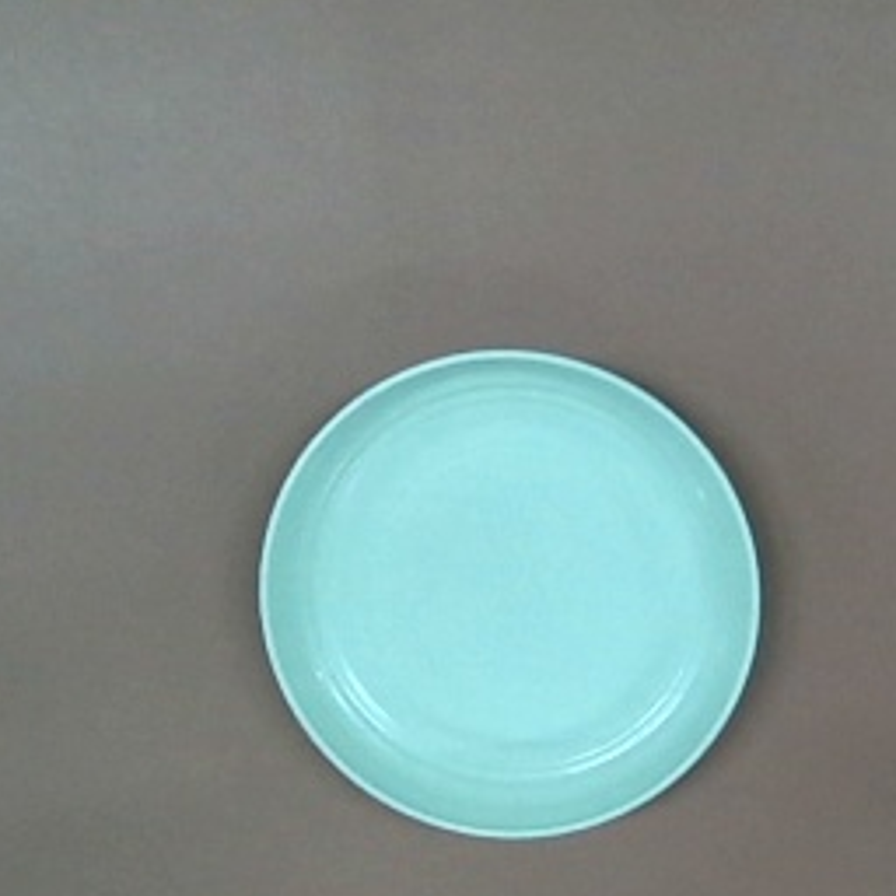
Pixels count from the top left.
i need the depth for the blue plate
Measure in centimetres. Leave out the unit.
55
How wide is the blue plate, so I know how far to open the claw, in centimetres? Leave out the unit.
20
